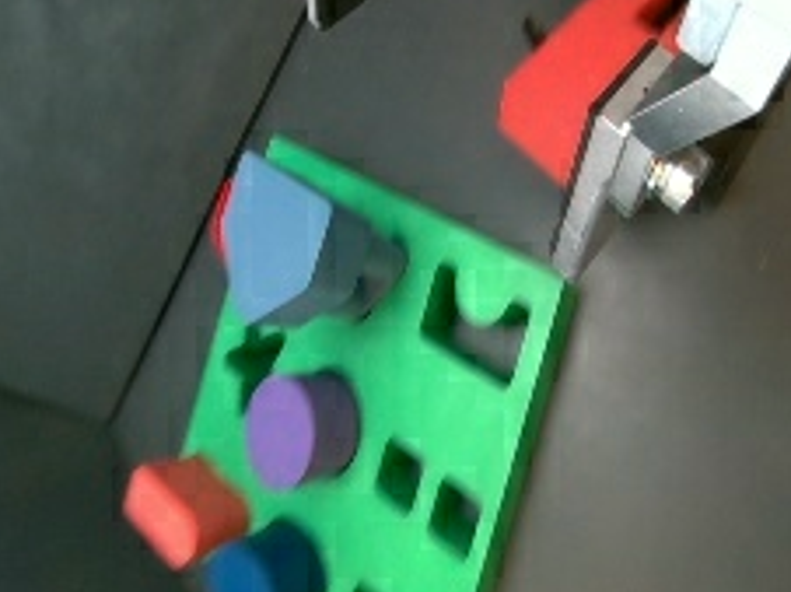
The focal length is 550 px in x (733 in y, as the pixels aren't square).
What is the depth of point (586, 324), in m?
0.346
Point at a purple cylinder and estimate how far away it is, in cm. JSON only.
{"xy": [299, 429], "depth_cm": 31.1}
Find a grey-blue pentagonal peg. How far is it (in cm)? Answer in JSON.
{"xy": [295, 257], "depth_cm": 26.4}
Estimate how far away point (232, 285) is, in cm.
28.0
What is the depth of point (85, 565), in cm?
42.3
